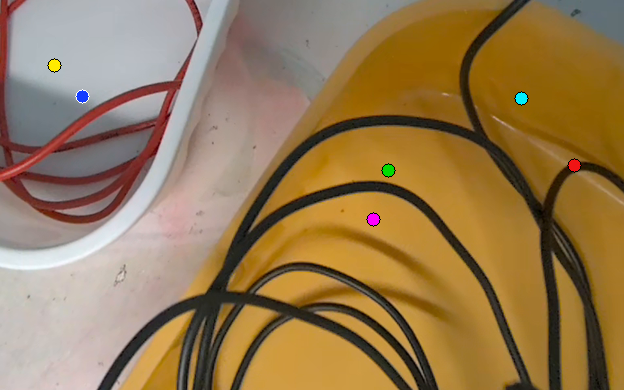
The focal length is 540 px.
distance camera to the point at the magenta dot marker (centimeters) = 23.1
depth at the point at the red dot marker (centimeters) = 21.9
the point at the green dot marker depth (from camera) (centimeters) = 23.1
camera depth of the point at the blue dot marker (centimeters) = 23.2
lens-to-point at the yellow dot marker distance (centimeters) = 23.3
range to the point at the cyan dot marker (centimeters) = 21.4
